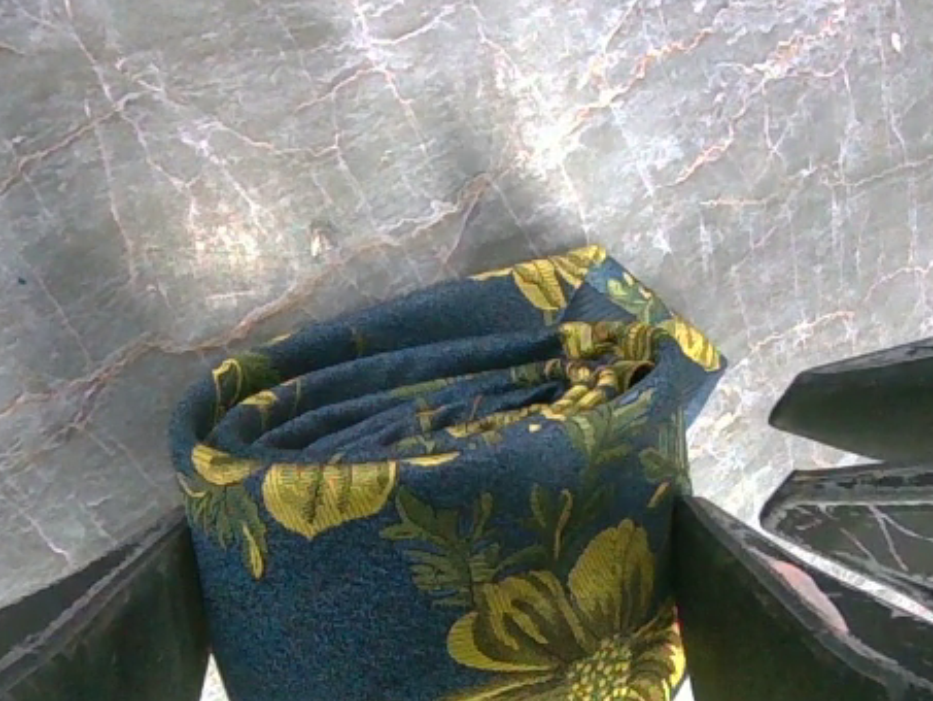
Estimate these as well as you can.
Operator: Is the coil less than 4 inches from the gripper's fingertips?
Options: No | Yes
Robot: Yes
